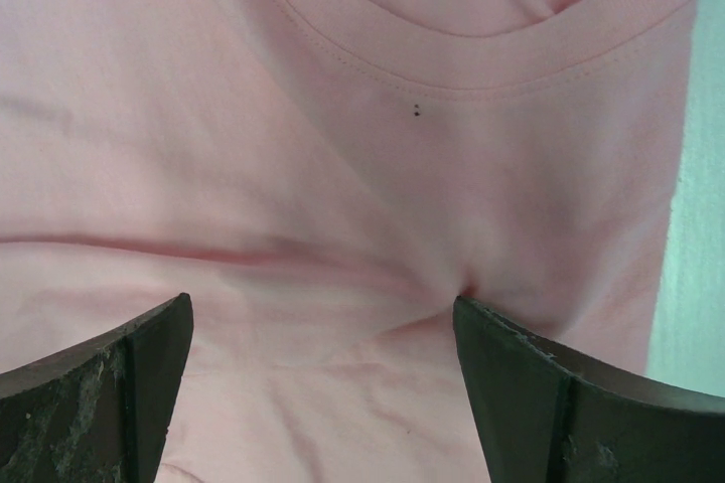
Moving the pink cloth @ (x=309, y=201) over to the collar @ (x=470, y=70) requires a horizontal shift in the frame to the right.
Sliding the collar @ (x=470, y=70) over to the pink cloth @ (x=309, y=201) would move it in the image in this vertical direction: down.
